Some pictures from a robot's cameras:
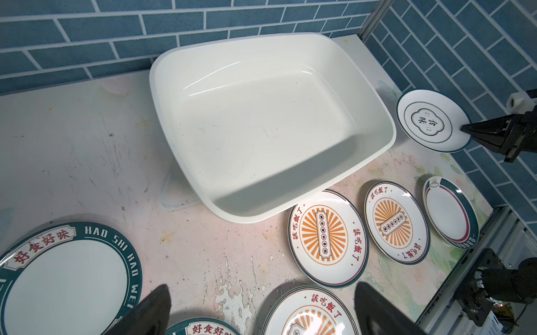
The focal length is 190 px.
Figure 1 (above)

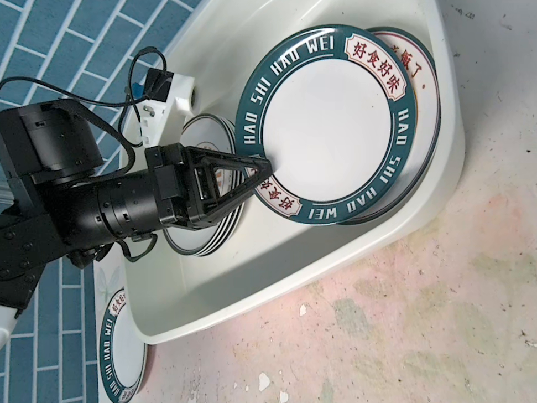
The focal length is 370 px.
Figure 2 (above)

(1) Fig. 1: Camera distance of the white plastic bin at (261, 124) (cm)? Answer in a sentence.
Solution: The white plastic bin at (261, 124) appears at a camera distance of 43.3 centimetres.
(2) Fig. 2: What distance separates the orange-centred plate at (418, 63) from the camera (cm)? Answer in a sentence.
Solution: The depth of the orange-centred plate at (418, 63) is 31.6 centimetres.
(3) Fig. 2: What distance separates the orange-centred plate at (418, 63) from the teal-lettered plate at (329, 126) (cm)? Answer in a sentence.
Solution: distance from the orange-centred plate at (418, 63) to the teal-lettered plate at (329, 126) is roughly 9.6 centimetres
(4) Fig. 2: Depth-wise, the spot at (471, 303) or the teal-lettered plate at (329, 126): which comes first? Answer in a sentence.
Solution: Between the spot at (471, 303) and the teal-lettered plate at (329, 126), the lens is nearest to the spot at (471, 303).
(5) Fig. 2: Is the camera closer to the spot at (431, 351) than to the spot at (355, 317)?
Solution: Yes.
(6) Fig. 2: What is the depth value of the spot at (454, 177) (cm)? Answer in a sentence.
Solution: Seen from the camera, the spot at (454, 177) lies at a depth of 25.4 centimetres.
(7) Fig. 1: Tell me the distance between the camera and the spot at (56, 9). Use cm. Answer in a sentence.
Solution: The distance from the camera to the spot at (56, 9) is 28.9 centimetres.
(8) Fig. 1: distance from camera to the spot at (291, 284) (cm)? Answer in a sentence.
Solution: The camera sees the spot at (291, 284) at a depth of 34.3 centimetres.
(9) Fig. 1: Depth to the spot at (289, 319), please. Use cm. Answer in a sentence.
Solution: As far as I can tell, the spot at (289, 319) is 32.1 centimetres from the camera.
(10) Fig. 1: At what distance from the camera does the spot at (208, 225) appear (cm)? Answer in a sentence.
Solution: From where the picture was taken, the spot at (208, 225) is about 33.5 centimetres away.
